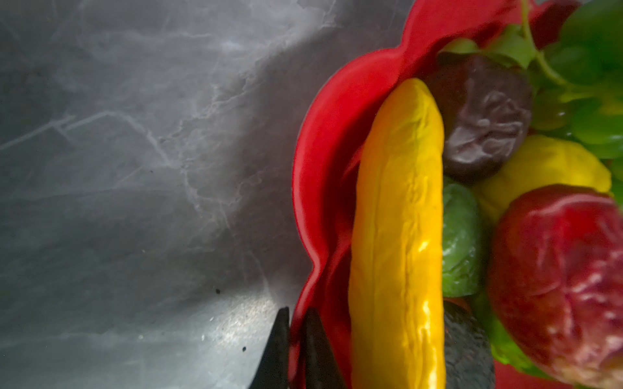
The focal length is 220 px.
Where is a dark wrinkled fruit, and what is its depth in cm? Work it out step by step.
Location: (481, 92)
Edge pixels: (472, 55), (496, 170)
Apparent size = sqrt((496 - 472)^2 + (170 - 55)^2) = 117 px
True size ≈ 4.8 cm
Distance = focal length * true size / apparent size = 220 * 4.8 / 117 = 9.0 cm
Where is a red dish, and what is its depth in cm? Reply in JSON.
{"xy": [347, 103], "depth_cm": 8.4}
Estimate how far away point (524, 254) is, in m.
0.080
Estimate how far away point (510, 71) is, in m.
0.092
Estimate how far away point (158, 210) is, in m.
0.109
